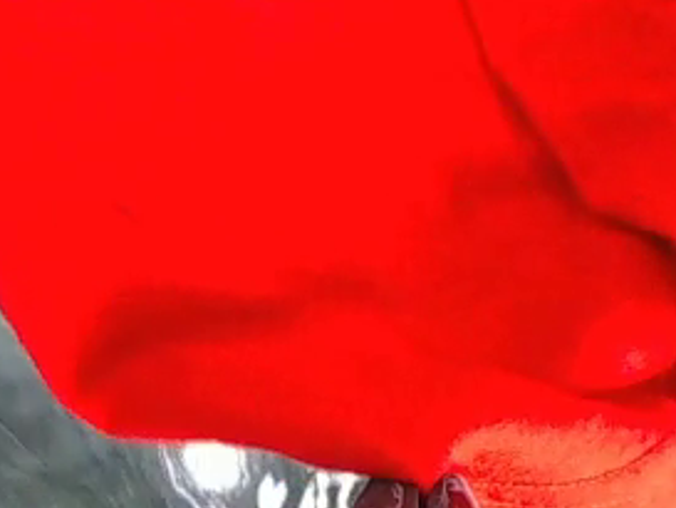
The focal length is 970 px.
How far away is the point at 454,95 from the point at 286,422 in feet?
0.29

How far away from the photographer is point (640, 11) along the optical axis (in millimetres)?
208

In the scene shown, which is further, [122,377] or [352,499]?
[352,499]

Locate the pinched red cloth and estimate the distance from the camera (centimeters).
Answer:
(385, 87), 20.9 centimeters

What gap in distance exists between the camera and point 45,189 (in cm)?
17.7

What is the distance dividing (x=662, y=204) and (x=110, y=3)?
0.11 m

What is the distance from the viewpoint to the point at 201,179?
0.19 meters

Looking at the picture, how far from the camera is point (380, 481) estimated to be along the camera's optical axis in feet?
0.44

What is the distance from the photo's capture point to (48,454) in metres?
0.21

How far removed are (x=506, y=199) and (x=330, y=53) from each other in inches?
1.84

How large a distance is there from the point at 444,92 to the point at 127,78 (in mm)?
67

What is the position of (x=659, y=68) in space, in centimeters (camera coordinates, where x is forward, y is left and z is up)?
(19.9, -6.7, 3.8)

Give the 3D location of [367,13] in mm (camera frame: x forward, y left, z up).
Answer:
(206, -7, 49)

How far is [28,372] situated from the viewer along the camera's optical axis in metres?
0.20

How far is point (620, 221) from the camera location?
0.19 m

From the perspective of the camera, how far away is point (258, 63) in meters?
0.20
